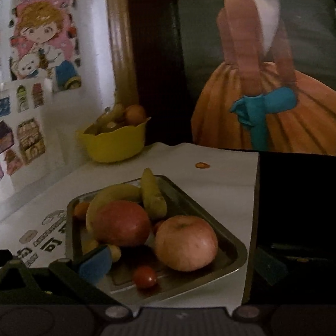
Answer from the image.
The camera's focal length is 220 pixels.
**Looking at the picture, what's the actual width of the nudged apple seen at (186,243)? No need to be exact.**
Probably around 0.07 meters.

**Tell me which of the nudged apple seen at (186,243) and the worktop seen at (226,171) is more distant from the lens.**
It's the worktop.

